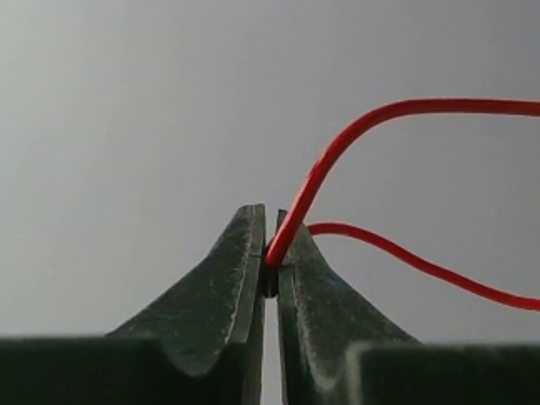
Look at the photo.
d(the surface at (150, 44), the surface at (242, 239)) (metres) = 0.657
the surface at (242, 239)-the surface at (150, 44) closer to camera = surface at (242, 239)
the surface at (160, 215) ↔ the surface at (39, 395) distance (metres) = 0.671
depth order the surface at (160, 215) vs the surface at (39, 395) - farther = surface at (160, 215)
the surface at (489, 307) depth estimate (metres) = 0.679
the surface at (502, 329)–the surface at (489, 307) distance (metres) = 0.025
